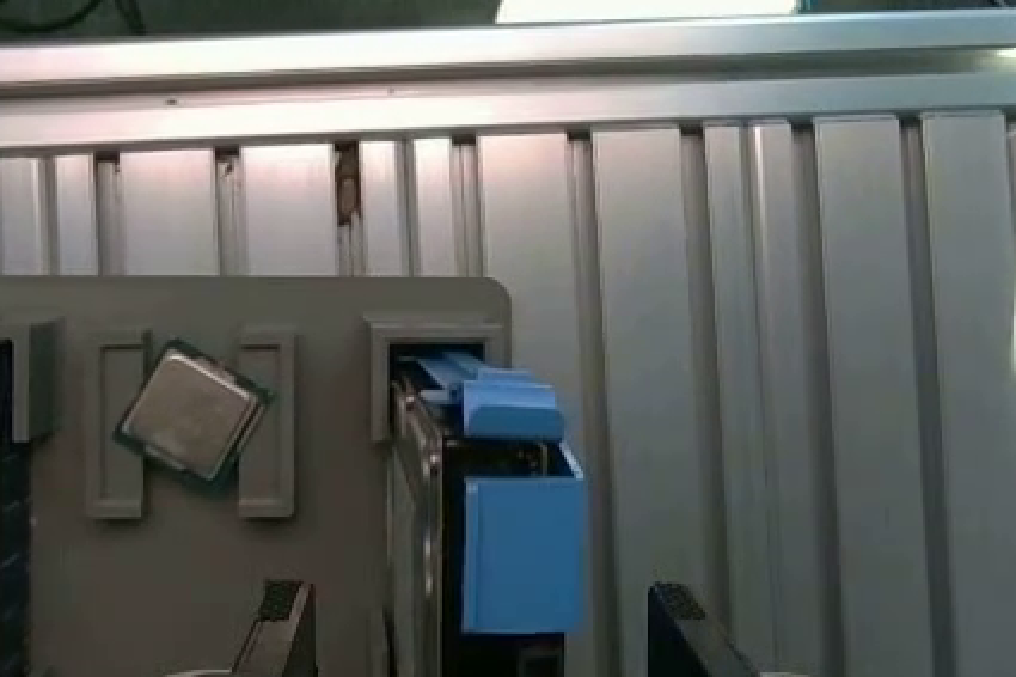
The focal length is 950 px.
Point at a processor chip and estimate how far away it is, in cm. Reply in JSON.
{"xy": [190, 419], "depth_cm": 29.5}
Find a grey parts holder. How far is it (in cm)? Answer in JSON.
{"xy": [82, 572], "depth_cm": 30.2}
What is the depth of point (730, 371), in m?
0.328
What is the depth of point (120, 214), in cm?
31.6
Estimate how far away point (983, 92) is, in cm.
33.4
